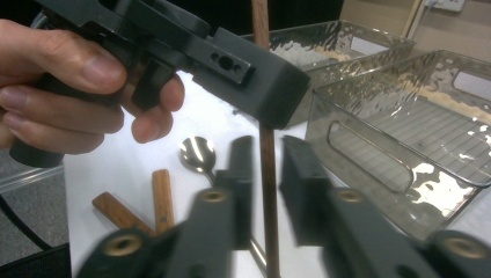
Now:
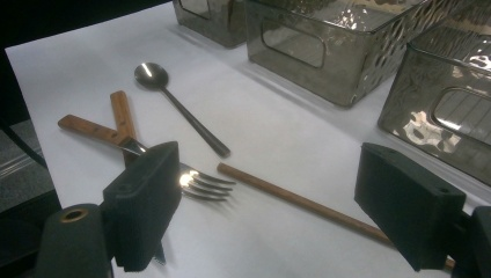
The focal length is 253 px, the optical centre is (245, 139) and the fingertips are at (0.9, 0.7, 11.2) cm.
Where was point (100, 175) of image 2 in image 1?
out of view
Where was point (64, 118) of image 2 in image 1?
[99, 196]
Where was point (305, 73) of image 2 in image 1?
[374, 188]
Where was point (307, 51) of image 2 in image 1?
[385, 171]
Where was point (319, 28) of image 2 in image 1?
[405, 155]
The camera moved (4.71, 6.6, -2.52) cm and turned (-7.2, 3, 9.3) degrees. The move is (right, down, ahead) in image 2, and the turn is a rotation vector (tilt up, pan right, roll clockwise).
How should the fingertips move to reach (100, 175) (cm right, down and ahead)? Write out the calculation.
Same point in image 1: out of view, so can't triangulate
Estimated depth ≈ 20.8 cm
Right of the camera = (x - centre x) * depth / focal length = (100 - 245) * 20.8 / 253 = -11.9 cm
Down from the camera = (y - centre y) * depth / focal length = (175 - 139) * 20.8 / 253 = 3.0 cm
From the fingertips = (right, down, depth) - fingertips = (-11.9, 3.0, 20.8) - (0.9, 0.7, 11.2) = (-12.8, 2.3, 9.6) cm
Is that point where the fingertips would close? no
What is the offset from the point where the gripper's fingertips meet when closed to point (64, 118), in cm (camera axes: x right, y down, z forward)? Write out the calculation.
Same point in image 1: (99, 196)
Lens distortion: small
Without the rotation = (99, 196) rotated by (7.2, -3, -9.3) degrees = (94, 189)
Parallax in y = 189 - 118 = 71 px
Pixels from centre = 189 - 139 = 50 px
Depth = (focal length * move down - pixels from centre * move ahead) / parallax = (253 * 6.6 - 50 * (-2.52)) / 71 = (1669.8 - (-126)) / 71 = 1795.8 / 71 = 25.3 cm
Right of the camera ≈ -18.3 cm
Down from the camera ≈ -2.1 cm
From the fingertips = (right, down, depth) - fingertips = (-18.3, -2.1, 25.3) - (0.9, 0.7, 11.2) = (-19.2, -2.8, 14.1) cm
Is that point where the fingertips would close? no
